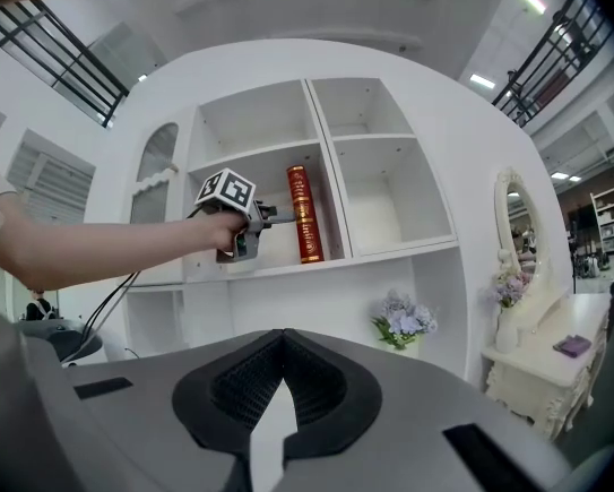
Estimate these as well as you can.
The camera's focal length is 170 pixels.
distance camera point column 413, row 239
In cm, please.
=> Roughly 54 centimetres.
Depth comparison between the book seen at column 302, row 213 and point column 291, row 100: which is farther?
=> Point column 291, row 100.
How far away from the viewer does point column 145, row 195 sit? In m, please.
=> Roughly 0.39 metres.
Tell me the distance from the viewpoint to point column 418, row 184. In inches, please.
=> Roughly 18 inches.
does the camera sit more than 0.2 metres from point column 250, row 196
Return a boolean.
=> True
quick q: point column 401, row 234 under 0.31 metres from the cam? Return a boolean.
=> False
